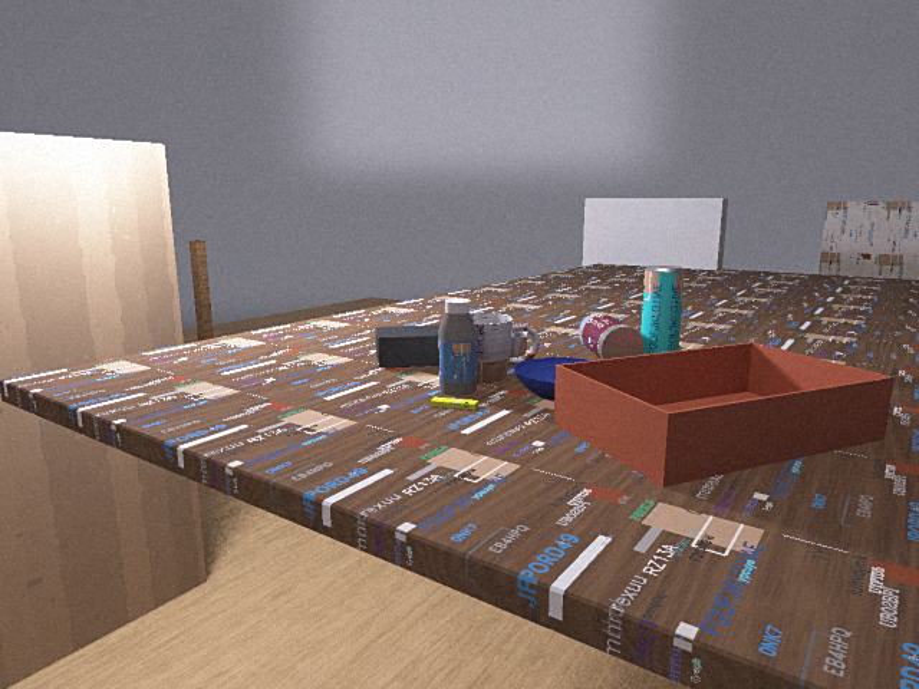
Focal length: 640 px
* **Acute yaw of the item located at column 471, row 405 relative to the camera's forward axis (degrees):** 75 deg
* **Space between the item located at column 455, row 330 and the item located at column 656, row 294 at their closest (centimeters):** 27.5 centimetres
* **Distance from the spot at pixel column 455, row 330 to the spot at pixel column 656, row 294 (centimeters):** 31.3 centimetres
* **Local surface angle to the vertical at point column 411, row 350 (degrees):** 0 deg
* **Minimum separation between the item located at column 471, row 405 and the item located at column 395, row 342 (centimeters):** 16.4 centimetres
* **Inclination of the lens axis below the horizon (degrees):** 13 deg
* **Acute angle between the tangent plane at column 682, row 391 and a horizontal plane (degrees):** 90 deg
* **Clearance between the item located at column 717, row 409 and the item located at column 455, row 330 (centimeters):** 13.2 centimetres
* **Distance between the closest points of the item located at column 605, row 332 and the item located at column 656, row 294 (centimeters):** 1.4 centimetres
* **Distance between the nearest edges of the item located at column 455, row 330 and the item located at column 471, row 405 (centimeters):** 3.2 centimetres
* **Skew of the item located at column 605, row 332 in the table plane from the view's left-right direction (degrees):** 85 deg
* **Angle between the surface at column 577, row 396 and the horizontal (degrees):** 90 deg
